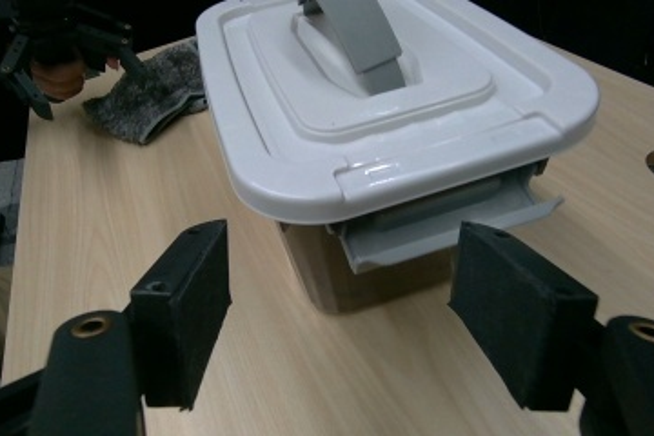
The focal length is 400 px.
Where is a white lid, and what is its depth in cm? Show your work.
Pixel: (338, 151)
Opposite edges: (211, 111), (593, 111)
Apparent size = 593 - 211 = 382 px
Real size: about 16.8 cm
Distance = focal length * real size / apparent size = 400 * 16.8 / 382 = 17.6 cm
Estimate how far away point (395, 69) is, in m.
0.188
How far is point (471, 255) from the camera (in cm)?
9.3
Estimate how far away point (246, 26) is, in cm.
27.6
